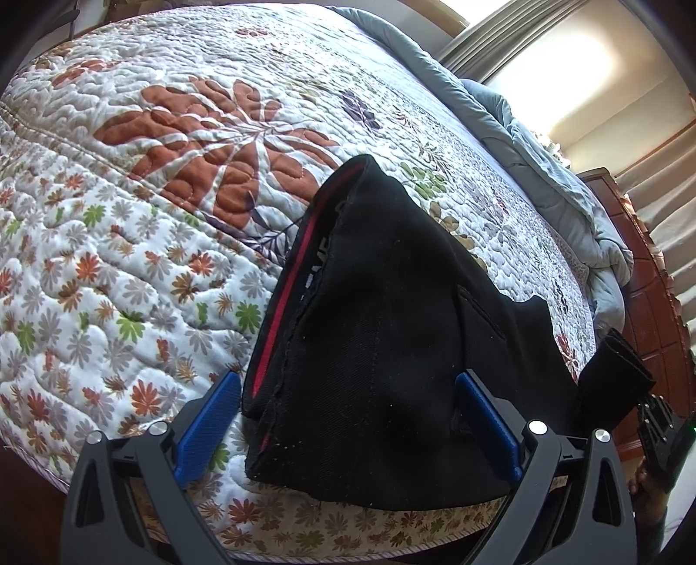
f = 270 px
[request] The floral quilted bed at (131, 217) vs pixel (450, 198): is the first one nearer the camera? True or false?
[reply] true
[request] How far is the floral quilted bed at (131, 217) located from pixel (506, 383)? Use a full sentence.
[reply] In the real scene, the floral quilted bed at (131, 217) and pixel (506, 383) are separated by 0.273 m, point to point.
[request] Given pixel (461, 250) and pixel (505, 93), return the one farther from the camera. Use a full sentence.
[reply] Between pixel (461, 250) and pixel (505, 93), the object deeper in the scene is pixel (505, 93).
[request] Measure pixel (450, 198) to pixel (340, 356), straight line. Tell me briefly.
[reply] Straight-line distance, pixel (450, 198) to pixel (340, 356): 0.294 m.
